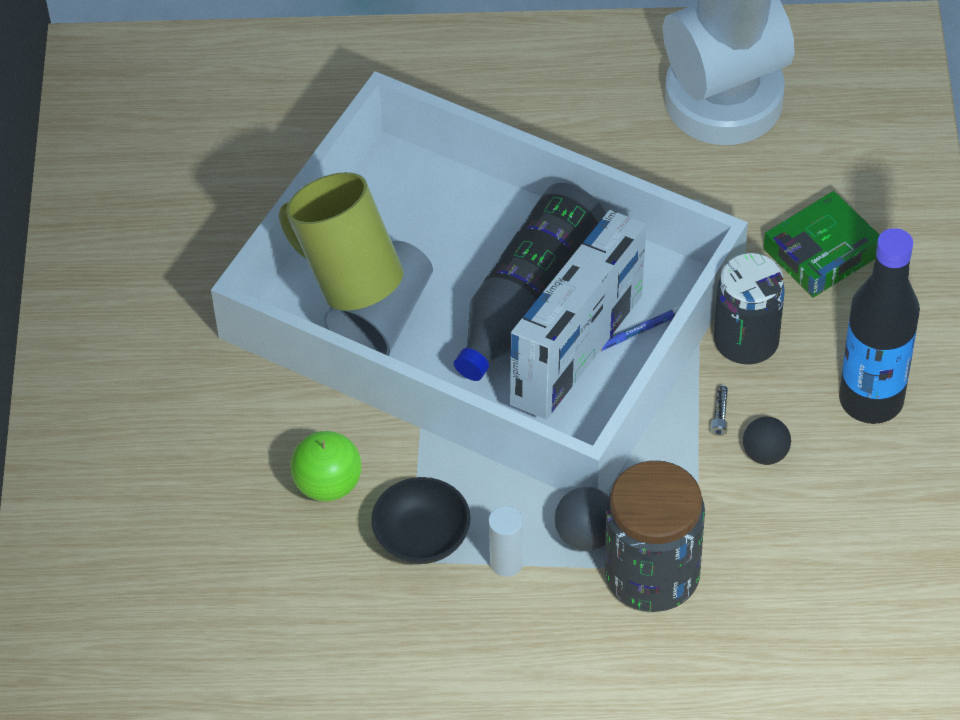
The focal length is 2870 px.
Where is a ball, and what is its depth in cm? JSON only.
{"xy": [582, 518], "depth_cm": 250.3}
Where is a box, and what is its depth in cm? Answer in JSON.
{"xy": [577, 314], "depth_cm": 255.6}
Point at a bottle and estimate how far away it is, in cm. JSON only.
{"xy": [881, 335], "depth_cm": 250.7}
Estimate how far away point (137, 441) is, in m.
2.62
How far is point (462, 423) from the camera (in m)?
2.58
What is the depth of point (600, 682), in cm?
246.8
